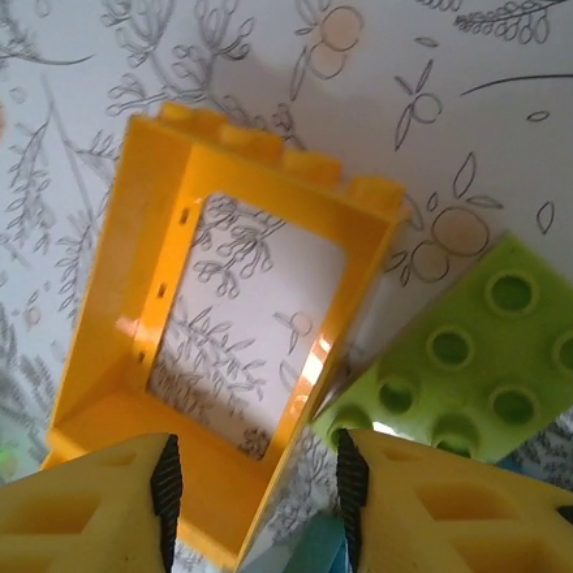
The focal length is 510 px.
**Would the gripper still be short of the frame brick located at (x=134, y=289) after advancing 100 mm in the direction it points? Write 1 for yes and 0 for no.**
0

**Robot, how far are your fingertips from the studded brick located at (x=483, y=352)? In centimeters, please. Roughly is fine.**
5

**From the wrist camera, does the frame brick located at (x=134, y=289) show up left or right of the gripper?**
left

